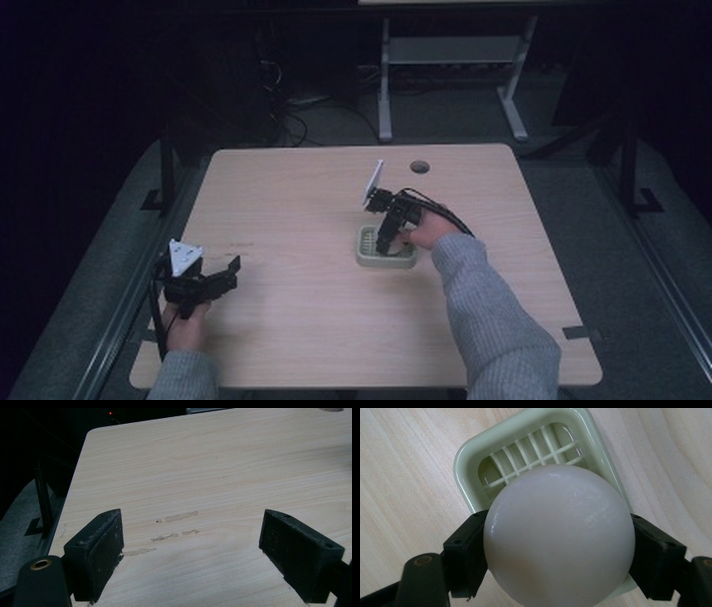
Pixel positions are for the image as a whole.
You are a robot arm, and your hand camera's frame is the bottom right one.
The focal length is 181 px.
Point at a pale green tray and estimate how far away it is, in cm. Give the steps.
Position in the image: (468, 454)
Edge pixels: (454, 461), (609, 458)
Size in the image = √((609 - 454)² + (461 - 458)²) = 155 px
Actual size ≈ 8.4 cm
Depth = focal length × actual size / size in the image = 181 × 8.4 / 155 = 9.8 cm
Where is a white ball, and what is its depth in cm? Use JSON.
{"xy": [559, 536], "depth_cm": 7.2}
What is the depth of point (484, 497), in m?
0.111
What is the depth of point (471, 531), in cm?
7.4
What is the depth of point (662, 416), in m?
0.121
